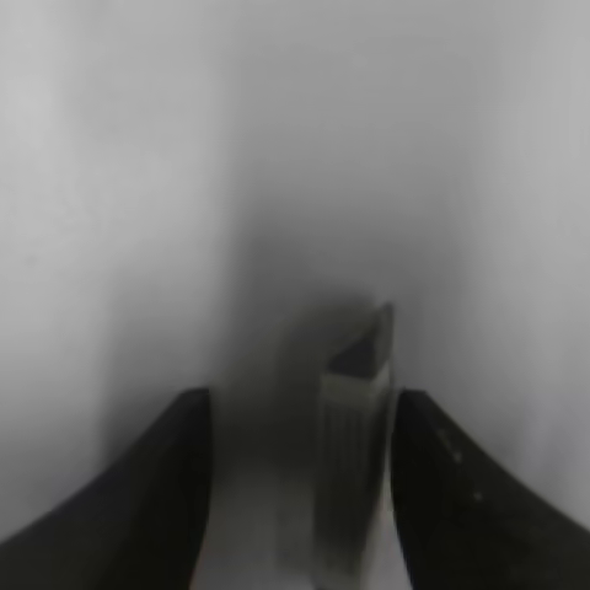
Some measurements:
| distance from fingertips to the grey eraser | 2 cm |
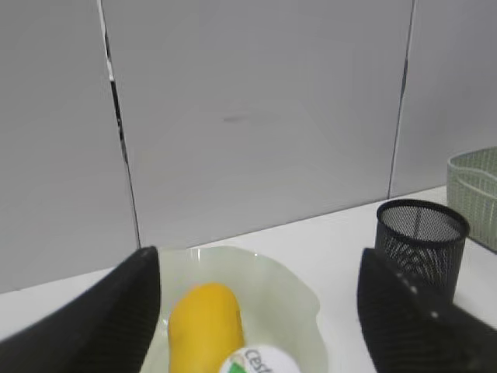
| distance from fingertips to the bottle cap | 4 cm |
